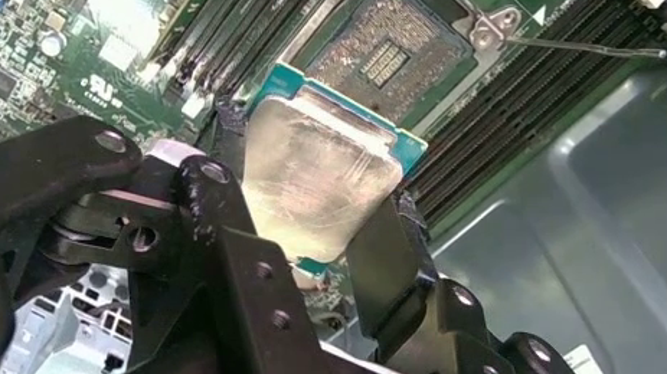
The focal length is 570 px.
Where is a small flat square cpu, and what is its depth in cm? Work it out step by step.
Position in the image: (320, 167)
Endpoints: (245, 132), (373, 210)
Size in pixels = √((373 − 245)² + (210 − 132)²) = 150 px
Physical size ≈ 4.0 cm
Distance = focal length × physical size / size in pixels = 570 × 4.0 / 150 = 15.2 cm
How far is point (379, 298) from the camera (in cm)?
13.5
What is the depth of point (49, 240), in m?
0.097
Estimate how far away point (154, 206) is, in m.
0.105
